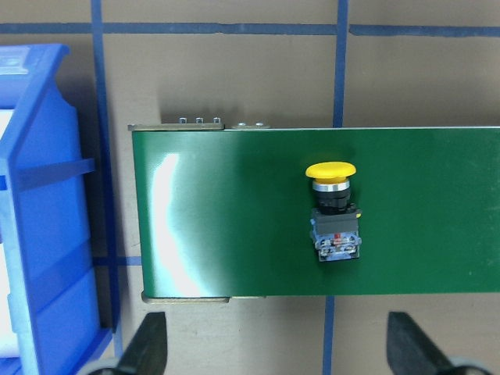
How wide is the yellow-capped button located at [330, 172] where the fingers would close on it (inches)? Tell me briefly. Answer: For the yellow-capped button located at [330, 172], the width is 0.7 inches.
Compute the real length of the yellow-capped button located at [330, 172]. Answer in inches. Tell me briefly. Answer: Measured end to end, the yellow-capped button located at [330, 172] is approximately 1.6 inches.
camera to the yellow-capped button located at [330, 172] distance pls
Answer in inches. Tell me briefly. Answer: The range from the camera to the yellow-capped button located at [330, 172] is 11.8 inches.
